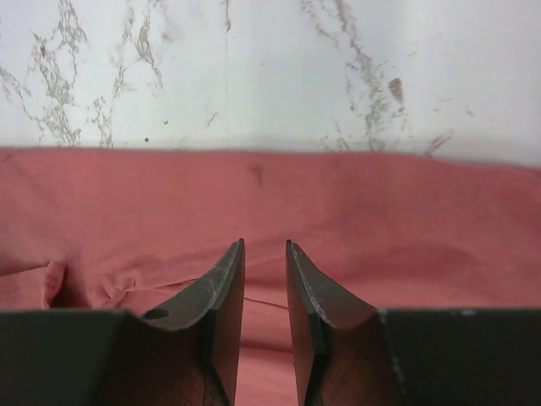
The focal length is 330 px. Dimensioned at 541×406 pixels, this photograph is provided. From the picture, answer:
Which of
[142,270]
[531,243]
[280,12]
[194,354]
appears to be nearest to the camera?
[194,354]

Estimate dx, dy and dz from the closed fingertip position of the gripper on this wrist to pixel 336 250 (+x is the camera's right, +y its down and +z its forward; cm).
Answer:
(4.5, 1.0, 6.6)

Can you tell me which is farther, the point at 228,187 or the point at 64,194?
the point at 64,194

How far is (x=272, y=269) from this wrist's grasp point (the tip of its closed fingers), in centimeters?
7.8

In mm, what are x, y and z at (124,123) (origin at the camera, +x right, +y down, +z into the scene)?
(-117, -65, 266)

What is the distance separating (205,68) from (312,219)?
13.1 cm

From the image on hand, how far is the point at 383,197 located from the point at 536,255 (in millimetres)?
86

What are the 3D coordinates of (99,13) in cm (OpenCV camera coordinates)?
(-13.6, -15.3, 26.3)

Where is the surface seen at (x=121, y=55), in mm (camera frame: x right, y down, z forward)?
(-117, -118, 260)

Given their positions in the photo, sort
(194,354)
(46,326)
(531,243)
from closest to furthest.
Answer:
1. (46,326)
2. (194,354)
3. (531,243)

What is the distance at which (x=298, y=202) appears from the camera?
22.0 cm

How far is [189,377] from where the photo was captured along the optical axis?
0.058 m

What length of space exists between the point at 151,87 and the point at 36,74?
130 millimetres

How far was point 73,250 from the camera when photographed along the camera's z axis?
29.6 centimetres

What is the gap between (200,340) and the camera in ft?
0.195

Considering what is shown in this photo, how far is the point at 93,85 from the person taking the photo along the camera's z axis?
27.3 centimetres

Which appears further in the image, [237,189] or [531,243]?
[237,189]

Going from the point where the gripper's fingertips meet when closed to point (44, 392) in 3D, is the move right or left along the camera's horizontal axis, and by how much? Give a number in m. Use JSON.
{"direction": "left", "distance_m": 0.018}

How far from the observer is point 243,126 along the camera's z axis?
0.755 ft

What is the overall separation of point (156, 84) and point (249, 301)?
0.583 feet

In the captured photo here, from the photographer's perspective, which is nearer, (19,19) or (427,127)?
(427,127)

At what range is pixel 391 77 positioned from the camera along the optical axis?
193 mm

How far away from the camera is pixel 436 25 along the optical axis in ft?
0.598

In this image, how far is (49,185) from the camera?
0.298 meters

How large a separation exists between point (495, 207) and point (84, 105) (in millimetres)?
312

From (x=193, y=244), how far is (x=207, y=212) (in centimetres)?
2.9

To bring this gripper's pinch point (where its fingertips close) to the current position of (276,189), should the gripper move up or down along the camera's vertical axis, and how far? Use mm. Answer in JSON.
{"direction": "up", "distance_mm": 30}
